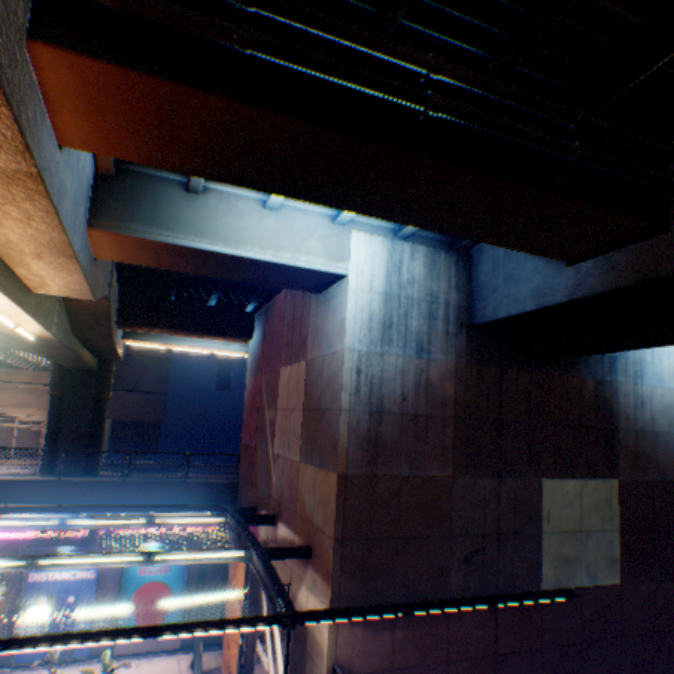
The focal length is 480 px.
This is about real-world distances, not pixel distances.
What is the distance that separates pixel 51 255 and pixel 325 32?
651 cm

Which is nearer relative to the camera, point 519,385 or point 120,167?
point 120,167

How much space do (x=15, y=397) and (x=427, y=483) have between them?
36.8 metres

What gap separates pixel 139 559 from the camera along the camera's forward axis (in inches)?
418

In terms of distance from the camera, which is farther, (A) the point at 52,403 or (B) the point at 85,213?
(A) the point at 52,403

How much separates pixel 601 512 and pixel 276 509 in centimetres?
997

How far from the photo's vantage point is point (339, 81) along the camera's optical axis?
5.98 m

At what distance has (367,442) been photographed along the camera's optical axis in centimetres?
1153

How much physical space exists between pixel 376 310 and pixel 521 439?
556cm

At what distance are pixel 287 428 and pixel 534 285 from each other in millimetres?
8637

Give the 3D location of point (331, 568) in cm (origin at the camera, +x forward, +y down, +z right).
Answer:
(1075, 536, -12)

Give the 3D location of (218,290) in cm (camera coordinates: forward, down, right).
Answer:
(1966, -190, -487)

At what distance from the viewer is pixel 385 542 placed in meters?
11.3

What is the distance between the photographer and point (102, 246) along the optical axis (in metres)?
11.0

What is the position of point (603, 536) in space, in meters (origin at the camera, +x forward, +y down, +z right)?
(13.91, 5.89, 7.86)

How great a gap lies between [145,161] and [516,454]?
1145 centimetres

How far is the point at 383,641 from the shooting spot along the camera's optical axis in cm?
1096

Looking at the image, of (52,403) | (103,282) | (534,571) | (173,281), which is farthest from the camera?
(52,403)

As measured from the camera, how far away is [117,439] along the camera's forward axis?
4532cm

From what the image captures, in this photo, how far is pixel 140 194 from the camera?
10429 millimetres

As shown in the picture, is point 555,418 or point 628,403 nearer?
point 555,418

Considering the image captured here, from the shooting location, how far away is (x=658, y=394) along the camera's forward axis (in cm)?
1559

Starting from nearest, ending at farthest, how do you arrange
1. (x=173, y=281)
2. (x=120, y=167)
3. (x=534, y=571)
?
(x=120, y=167) < (x=534, y=571) < (x=173, y=281)
